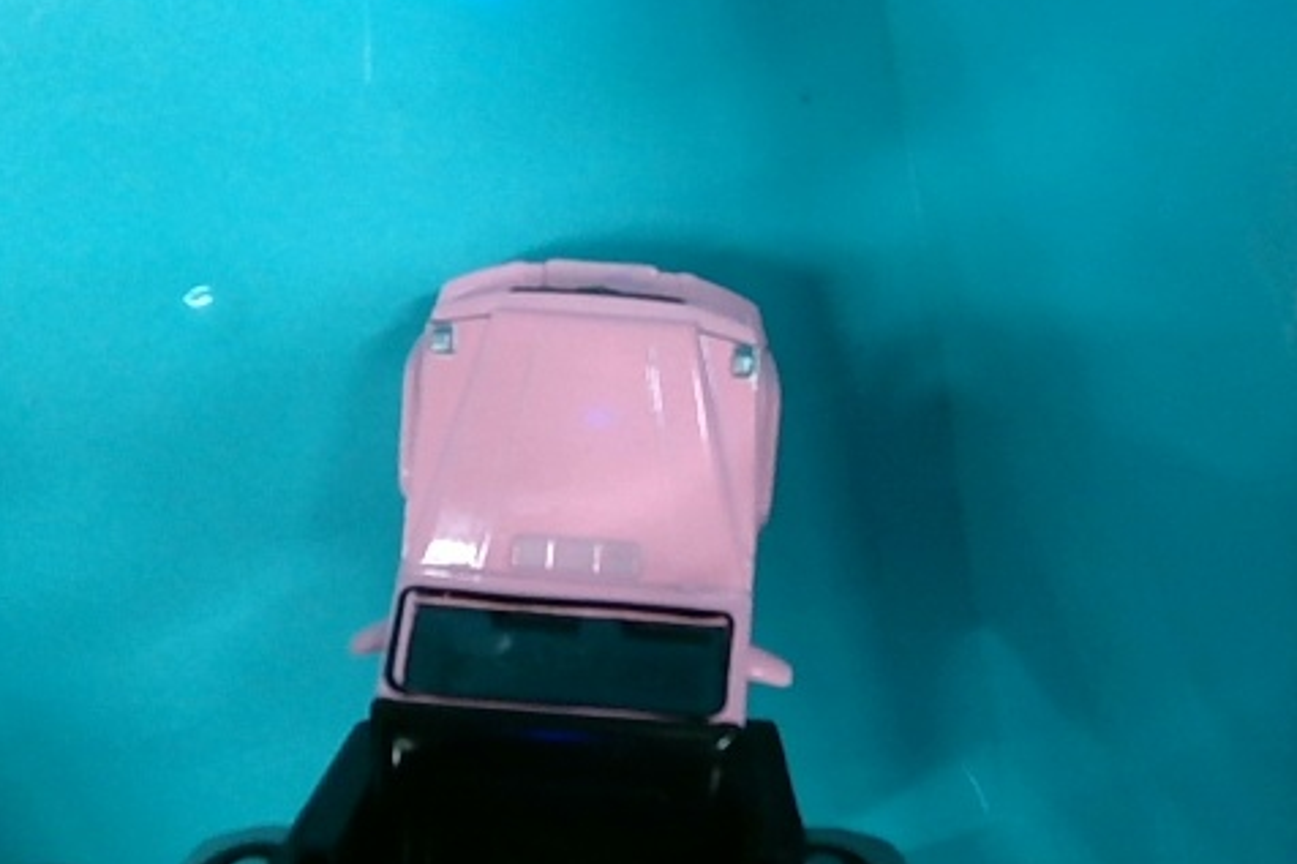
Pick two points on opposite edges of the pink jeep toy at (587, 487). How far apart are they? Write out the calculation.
Actual size: about 4.7 cm
Edges: (401, 476), (768, 499)
Size in the image = sqrt((768 - 401)^2 + (499 - 476)^2) = 368 px
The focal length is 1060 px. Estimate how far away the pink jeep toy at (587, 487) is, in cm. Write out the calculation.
Distance = focal length * actual size / size in the image = 1060 * 4.7 / 368 = 13.5 cm
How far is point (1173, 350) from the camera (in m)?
0.105
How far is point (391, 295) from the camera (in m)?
0.160
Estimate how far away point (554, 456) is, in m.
0.131
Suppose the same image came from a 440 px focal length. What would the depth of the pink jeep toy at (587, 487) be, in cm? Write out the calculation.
Distance = focal length * actual size / size in the image = 440 * 4.7 / 368 = 5.6 cm
